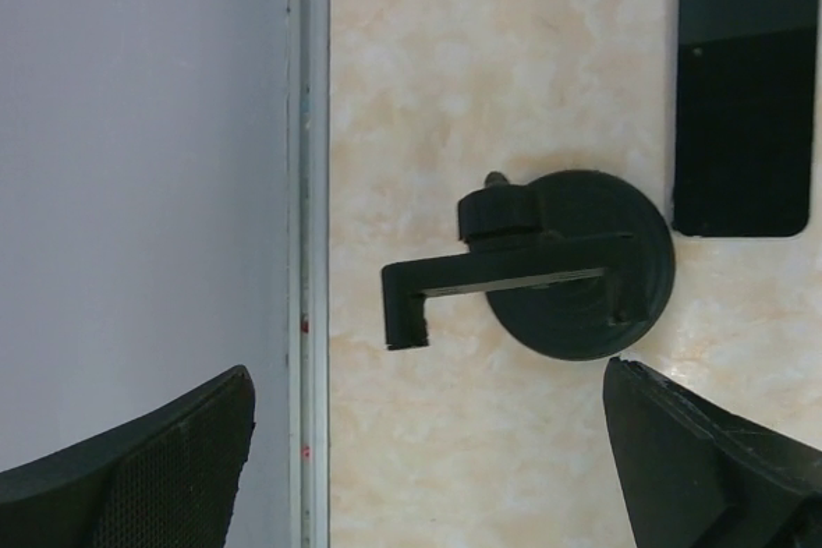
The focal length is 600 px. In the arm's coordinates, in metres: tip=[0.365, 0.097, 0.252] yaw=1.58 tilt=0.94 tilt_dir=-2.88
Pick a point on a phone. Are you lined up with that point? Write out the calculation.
Phone: pixel (748, 16)
Where the gripper would land, going straight down: (553, 341)
Error right in the image ≈ 0.106 m
Error up in the image ≈ 0.177 m
Image right, in the arm's axes = (cos(yaw), sin(yaw)) = (cos(1.58), sin(1.58)) = (-0.009, 1.000)
Image up, in the arm's axes = (-sin(yaw), cos(yaw)) = (-1.000, -0.009)
Move = error right × image right + error up × image up = 0.106 × (-0.009, 1.000) + 0.177 × (-1.000, -0.009) = (-0.178, 0.104) m
New position = tip + move = (0.365, 0.097) + (-0.178, 0.104) = (0.187, 0.201) m
Distance to move = √((-0.178)² + 0.104²) = 0.206 m
Lined up (within 0.02 m)? 0.206 ≥ 0.02, so no
